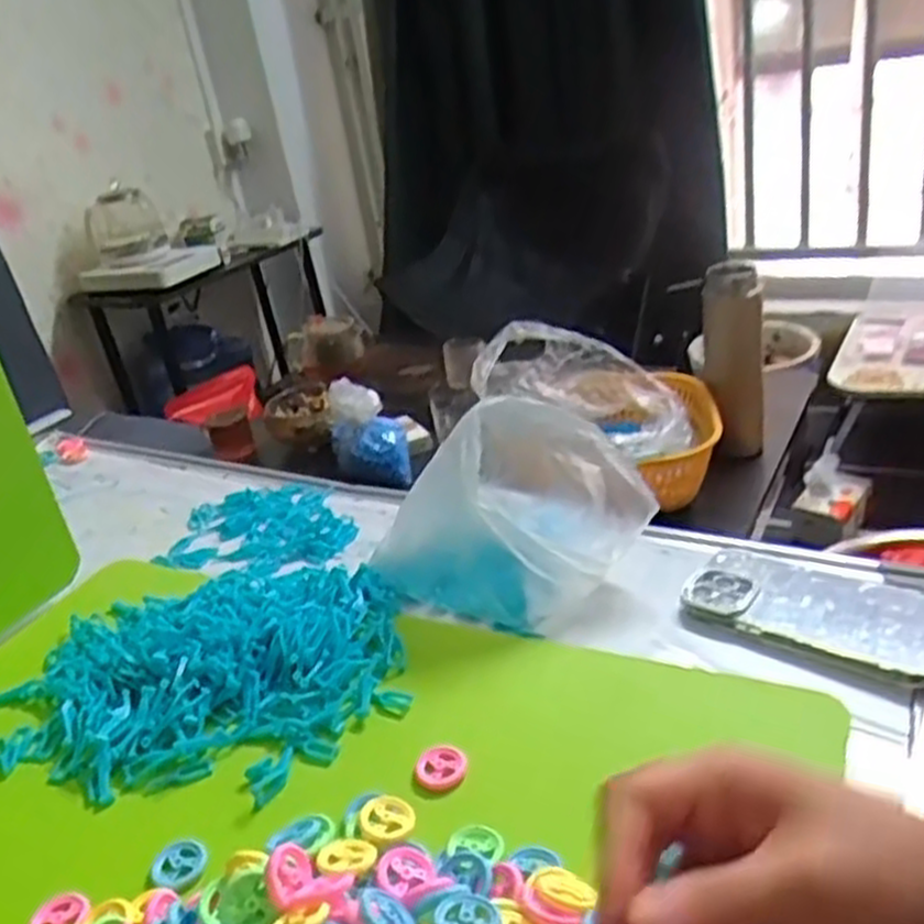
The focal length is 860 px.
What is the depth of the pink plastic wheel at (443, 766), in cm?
50.3
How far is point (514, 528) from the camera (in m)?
0.580
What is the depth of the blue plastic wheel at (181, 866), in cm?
46.9
